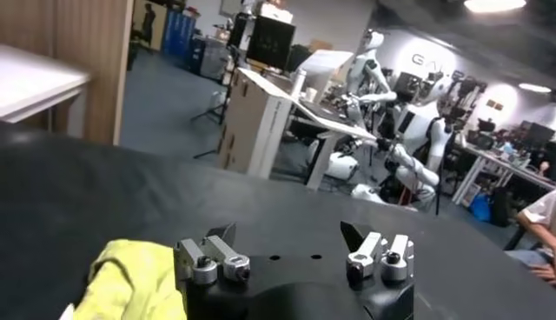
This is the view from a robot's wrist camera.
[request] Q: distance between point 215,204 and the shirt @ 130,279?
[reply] 0.221 m.
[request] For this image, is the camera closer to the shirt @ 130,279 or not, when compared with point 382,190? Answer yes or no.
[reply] Yes.
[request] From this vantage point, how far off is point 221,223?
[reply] 0.449 m.
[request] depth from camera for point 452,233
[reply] 0.718 m.
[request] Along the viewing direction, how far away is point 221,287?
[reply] 0.149 m.
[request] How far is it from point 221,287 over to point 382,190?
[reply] 2.360 m.
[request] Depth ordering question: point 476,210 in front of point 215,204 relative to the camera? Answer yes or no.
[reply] No.
